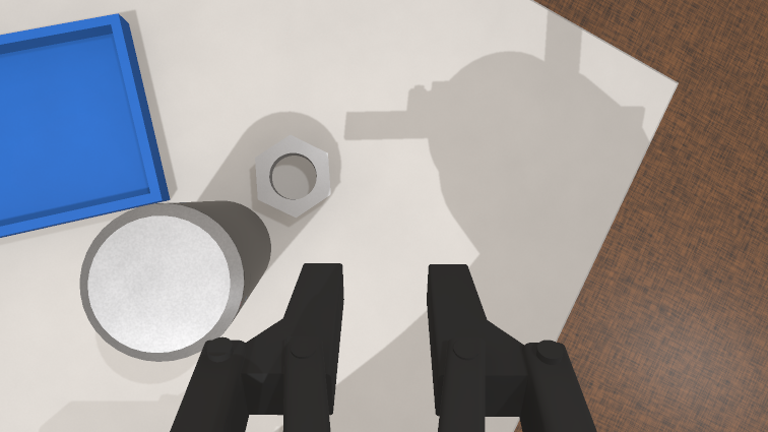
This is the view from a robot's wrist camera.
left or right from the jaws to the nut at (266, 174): left
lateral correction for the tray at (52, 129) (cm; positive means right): -17.9
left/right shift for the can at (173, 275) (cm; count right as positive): -7.0
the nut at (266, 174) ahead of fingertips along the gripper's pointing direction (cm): 16.4
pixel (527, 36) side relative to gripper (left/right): right
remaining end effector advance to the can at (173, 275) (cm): 4.6
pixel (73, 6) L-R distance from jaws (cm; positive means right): -17.1
